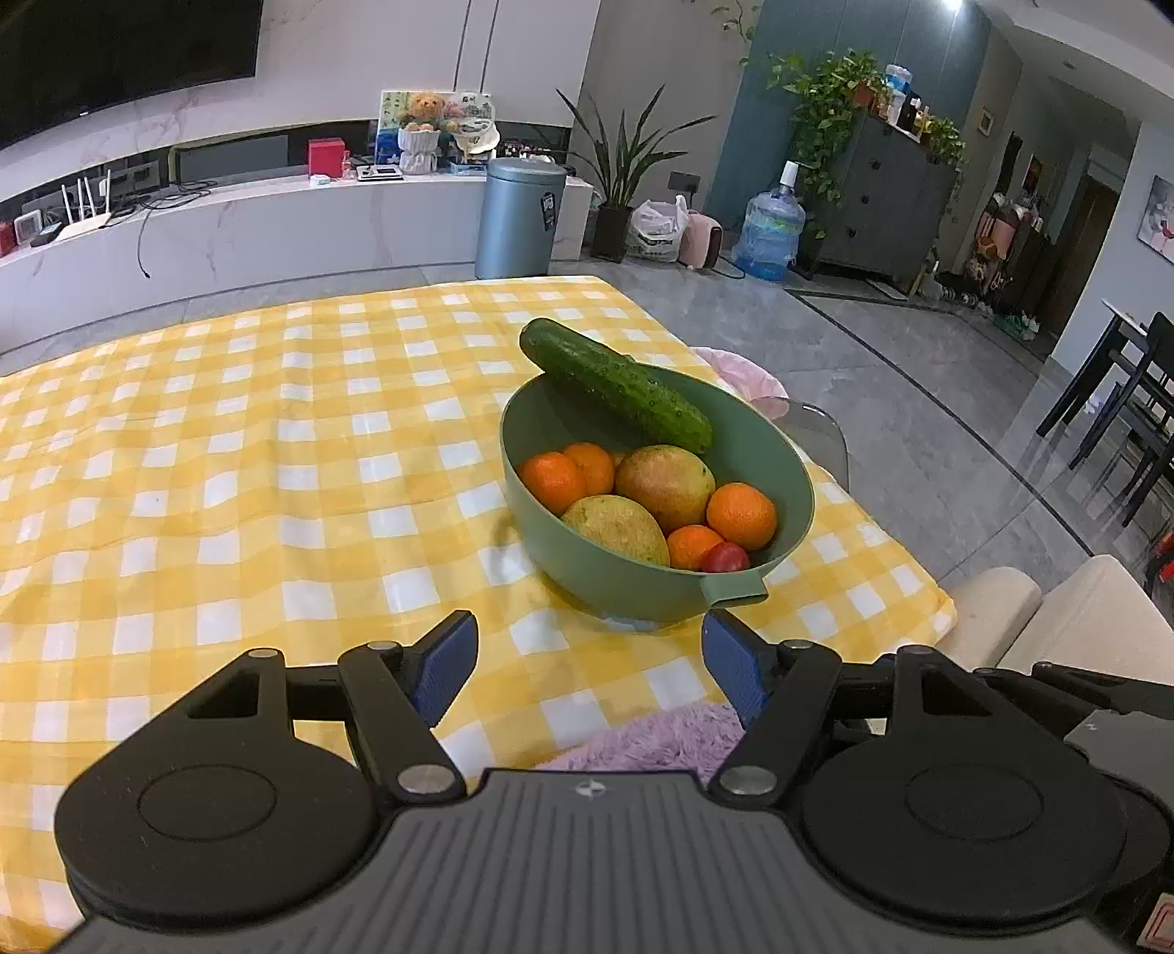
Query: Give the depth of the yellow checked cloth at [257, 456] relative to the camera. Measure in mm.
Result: 358mm
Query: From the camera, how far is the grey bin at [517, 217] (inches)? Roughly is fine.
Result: 60in
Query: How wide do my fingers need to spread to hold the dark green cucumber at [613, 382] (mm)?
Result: 38mm
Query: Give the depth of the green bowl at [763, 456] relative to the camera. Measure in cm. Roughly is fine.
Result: 37cm
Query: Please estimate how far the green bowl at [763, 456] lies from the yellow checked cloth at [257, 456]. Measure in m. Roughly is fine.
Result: 0.37m
